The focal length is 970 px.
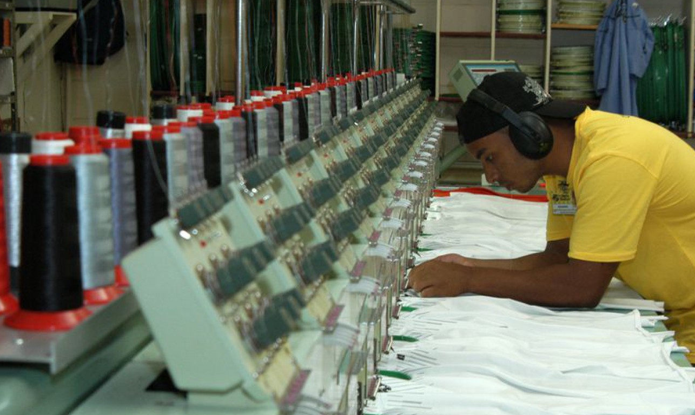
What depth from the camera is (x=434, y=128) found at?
4.63 m

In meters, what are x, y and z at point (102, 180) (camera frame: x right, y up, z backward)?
(-0.27, 0.03, -1.06)

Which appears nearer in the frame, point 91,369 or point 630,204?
point 91,369

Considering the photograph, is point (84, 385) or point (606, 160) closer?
point (84, 385)

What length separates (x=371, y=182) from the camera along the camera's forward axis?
203 centimetres

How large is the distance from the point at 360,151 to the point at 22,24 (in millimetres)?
4405

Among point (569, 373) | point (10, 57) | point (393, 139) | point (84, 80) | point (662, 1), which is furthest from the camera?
point (662, 1)

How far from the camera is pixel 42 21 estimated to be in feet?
6.92

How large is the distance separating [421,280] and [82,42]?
4.33 ft

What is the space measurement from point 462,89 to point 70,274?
149 inches

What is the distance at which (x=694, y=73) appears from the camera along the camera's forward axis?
22.7 feet

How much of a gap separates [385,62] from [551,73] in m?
2.86

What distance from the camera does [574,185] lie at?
8.21 feet

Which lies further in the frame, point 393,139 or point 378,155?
point 393,139

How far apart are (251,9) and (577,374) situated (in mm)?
1117

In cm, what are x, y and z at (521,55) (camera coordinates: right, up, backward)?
(134, 118, -748)

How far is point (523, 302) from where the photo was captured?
2.40 metres

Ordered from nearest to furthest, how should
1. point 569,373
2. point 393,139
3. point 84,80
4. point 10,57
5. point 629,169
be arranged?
point 84,80 < point 569,373 < point 629,169 < point 393,139 < point 10,57

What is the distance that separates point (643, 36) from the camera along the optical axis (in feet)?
22.2

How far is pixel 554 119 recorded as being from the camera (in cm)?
252

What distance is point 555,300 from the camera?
2360 mm

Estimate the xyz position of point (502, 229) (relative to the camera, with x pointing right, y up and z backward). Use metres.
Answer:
(0.54, -0.08, -3.37)

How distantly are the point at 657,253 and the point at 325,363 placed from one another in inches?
63.5
